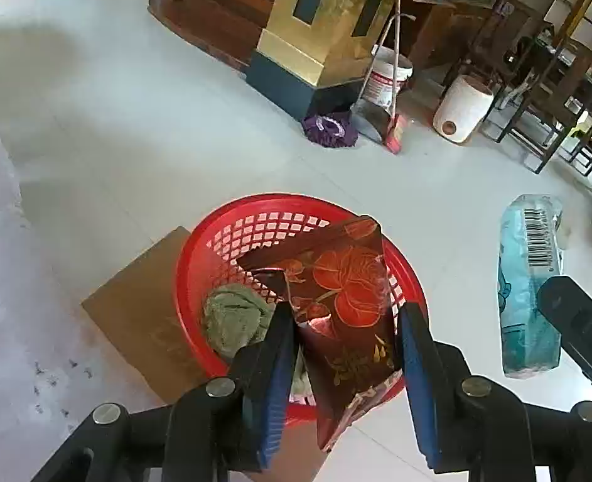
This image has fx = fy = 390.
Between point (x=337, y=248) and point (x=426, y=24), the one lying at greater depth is point (x=426, y=24).
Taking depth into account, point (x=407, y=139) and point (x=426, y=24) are 0.78 metres apart.
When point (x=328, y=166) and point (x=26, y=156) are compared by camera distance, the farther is point (x=328, y=166).
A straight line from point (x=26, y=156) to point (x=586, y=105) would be 3.61 metres long.
